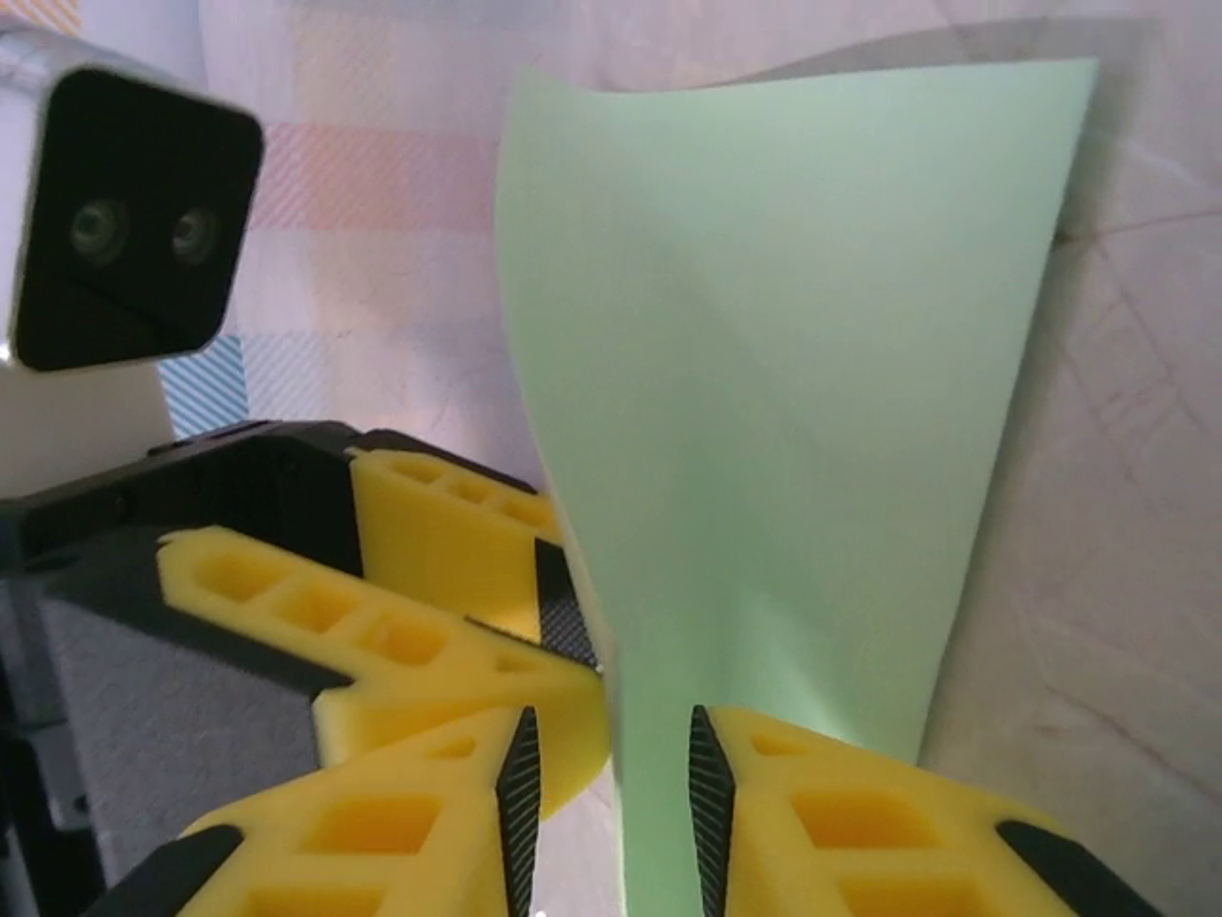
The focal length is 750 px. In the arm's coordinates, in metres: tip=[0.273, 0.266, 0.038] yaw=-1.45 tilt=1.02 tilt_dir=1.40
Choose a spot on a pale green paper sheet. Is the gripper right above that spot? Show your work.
Pale green paper sheet: at (770, 285)
Going straight down, the gripper lands at: (779, 680)
Error right in the picture ≈ -0.004 m
Error up in the picture ≈ 0.055 m
Picture right, in the arm's axes = (cos(yaw), sin(yaw)) = (cos(-1.45), sin(-1.45)) = (0.121, -0.993)
Picture up, in the arm's axes = (-sin(yaw), cos(yaw)) = (0.993, 0.121)
Move = error right × picture right + error up × picture up = -0.004 × (0.121, -0.993) + 0.055 × (0.993, 0.121) = (0.054, 0.011) m
New position = tip + move = (0.273, 0.266) + (0.054, 0.011) = (0.327, 0.277) m
Distance to move = √(0.054² + 0.011²) = 0.055 m
Lined up (within 0.02 m)? 0.055 ≥ 0.02, so no
